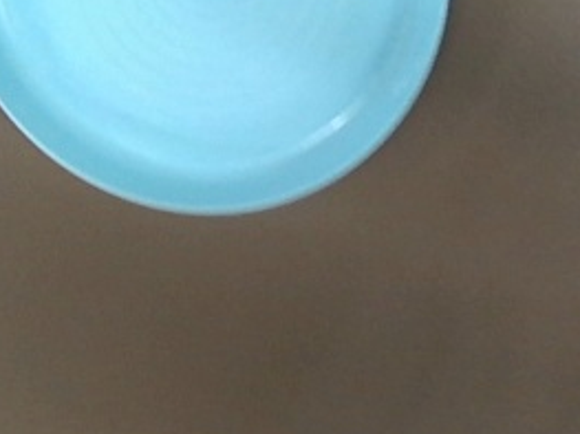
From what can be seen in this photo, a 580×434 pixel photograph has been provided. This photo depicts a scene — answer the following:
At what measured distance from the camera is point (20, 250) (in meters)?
0.389

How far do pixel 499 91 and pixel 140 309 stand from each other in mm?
191

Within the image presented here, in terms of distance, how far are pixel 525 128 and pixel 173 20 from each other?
0.521ft

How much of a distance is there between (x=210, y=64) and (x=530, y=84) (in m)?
0.138

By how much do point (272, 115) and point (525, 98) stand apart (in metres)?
0.112

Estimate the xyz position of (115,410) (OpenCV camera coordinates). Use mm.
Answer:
(-85, 96, 425)

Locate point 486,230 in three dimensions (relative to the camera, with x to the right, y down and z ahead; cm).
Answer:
(9.3, 0.6, 39.9)

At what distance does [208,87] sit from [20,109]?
7.3cm

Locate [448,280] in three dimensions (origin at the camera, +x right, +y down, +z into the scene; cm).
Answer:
(7.7, 3.1, 40.8)

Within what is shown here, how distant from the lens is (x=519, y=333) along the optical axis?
1.386 feet

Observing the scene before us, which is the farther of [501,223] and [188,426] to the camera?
[188,426]

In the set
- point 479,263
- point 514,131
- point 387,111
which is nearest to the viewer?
point 387,111

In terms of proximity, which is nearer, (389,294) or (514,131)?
(514,131)

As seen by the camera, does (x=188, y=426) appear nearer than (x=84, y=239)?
No

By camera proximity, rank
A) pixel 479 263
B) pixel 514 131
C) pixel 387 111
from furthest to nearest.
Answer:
pixel 479 263 → pixel 514 131 → pixel 387 111

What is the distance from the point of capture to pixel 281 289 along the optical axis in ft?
1.329

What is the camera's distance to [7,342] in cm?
40.7

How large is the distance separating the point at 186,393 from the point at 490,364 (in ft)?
0.507

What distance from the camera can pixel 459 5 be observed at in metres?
0.359

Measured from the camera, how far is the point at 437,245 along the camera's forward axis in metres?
0.401

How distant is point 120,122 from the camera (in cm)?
36.5

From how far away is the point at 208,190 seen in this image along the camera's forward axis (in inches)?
14.66

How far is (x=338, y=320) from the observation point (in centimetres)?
41.3
